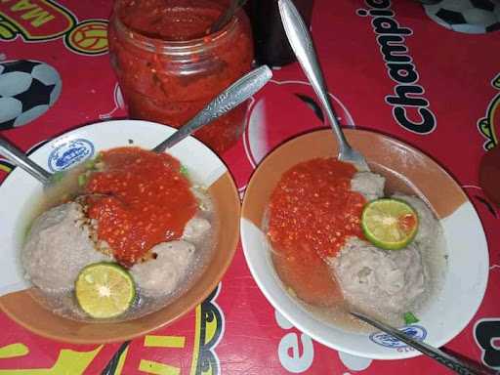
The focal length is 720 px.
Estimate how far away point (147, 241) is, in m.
0.492
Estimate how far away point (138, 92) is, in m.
0.529
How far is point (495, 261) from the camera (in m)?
0.531
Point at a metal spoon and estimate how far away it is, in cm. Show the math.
Position in the image: (221, 104)
Edges: (154, 151), (270, 69)
Span in the image = sqrt((270 - 154)**2 + (151 - 69)**2) = 142 px
Actual span ~ 10.0 cm
Depth = focal length * actual span / span in the image = 720 * 10.0 / 142 = 50.7 cm
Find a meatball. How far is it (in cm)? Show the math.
Position in the image: (59, 248)
Edges: (43, 289), (76, 203)
Span in the image = sqrt((76 - 43)**2 + (289 - 203)**2) = 92 px
Actual span ~ 6.1 cm
Depth = focal length * actual span / span in the image = 720 * 6.1 / 92 = 47.7 cm
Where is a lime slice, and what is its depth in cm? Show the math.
Position in the image: (104, 290)
Edges: (75, 285), (135, 294)
Span in the image = sqrt((135 - 75)**2 + (294 - 285)**2) = 61 px
Actual span ~ 3.9 cm
Depth = focal length * actual span / span in the image = 720 * 3.9 / 61 = 46.0 cm
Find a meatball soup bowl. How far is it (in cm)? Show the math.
Position in the image: (357, 259)
Edges: (246, 192), (480, 300)
Span in the image = sqrt((480 - 246)**2 + (300 - 192)**2) = 258 px
Actual span ~ 17.7 cm
Depth = focal length * actual span / span in the image = 720 * 17.7 / 258 = 49.4 cm
